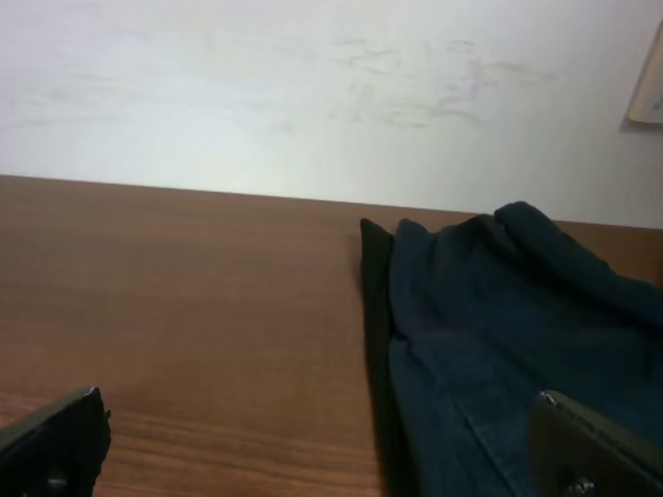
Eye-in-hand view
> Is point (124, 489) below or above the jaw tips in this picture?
below
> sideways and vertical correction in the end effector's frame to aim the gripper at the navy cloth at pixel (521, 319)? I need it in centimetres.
17.8cm to the right, 14.9cm down
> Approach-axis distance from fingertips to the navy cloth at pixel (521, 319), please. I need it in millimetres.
259mm
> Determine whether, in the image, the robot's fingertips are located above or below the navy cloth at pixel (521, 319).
below
